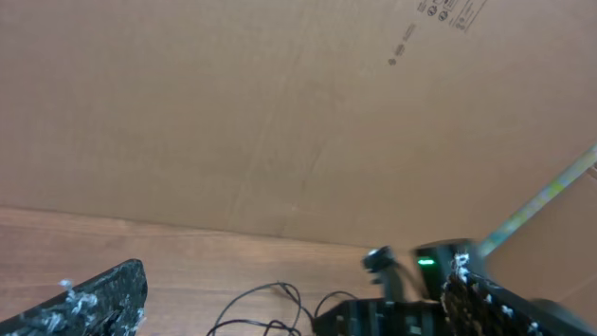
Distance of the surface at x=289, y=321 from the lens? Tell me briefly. Along the camera's viewing axis, the surface at x=289, y=321 is 26.0 inches out.
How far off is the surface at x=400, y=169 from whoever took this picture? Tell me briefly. The camera is separated from the surface at x=400, y=169 by 29.4 inches.
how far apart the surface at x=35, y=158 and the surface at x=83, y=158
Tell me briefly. The 3D distance between the surface at x=35, y=158 and the surface at x=83, y=158 comes to 3.3 inches.
